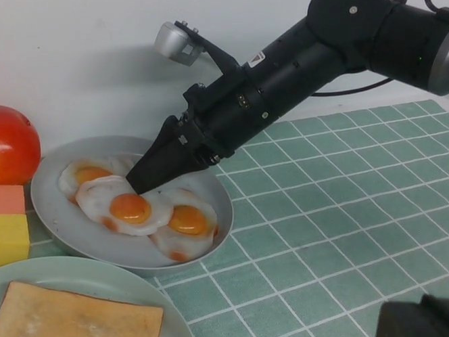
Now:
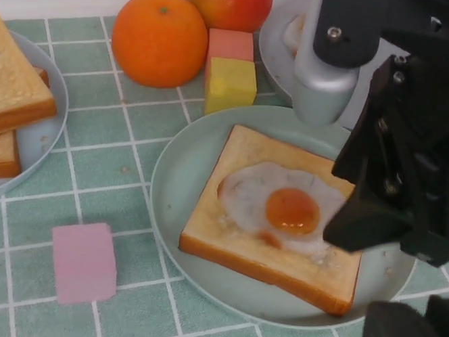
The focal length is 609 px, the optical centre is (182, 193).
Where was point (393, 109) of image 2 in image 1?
moved
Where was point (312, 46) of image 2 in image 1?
moved
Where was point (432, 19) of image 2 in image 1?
moved
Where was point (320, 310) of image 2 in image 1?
out of view
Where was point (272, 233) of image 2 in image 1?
out of view
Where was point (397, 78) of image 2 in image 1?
moved
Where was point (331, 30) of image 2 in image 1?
moved
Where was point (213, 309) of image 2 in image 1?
out of view
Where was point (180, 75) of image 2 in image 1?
out of view
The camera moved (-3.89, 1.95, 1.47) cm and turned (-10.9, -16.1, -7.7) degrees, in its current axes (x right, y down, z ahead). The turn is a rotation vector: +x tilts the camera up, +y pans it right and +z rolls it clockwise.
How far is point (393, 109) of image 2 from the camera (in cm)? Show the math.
Same point in image 1: it moved, so can't triangulate
Estimated depth ≈ 27.7 cm
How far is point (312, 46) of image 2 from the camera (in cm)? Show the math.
Same point in image 1: it moved, so can't triangulate
Estimated depth ≈ 23.3 cm
